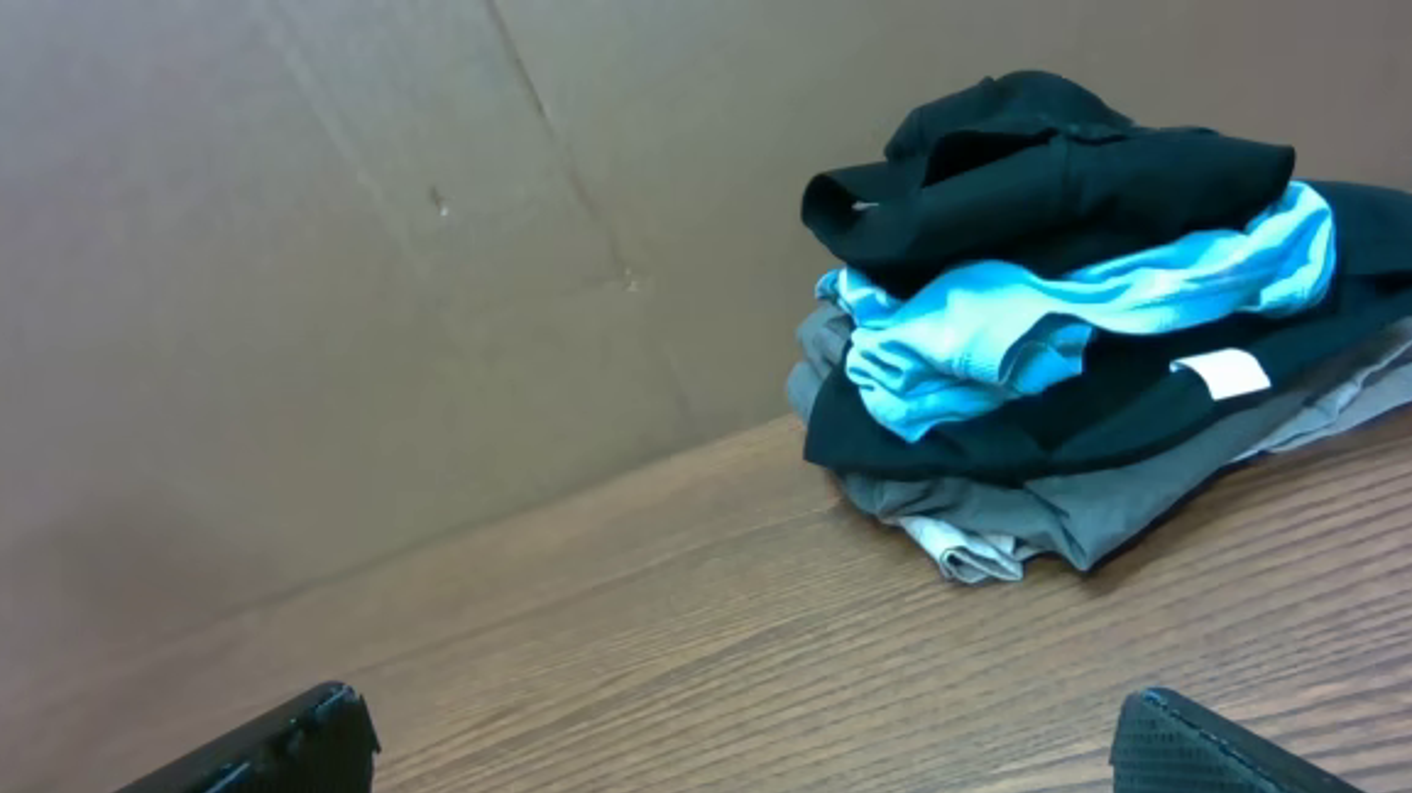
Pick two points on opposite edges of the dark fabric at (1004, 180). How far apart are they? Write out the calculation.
Actual span ≈ 21.2 cm
Edges: (806, 223), (1220, 135)
Span in pixels = √((1220 - 806)² + (223 - 135)²) = 423 px
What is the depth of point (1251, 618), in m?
0.30
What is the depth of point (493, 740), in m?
0.42
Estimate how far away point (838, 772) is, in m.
0.32
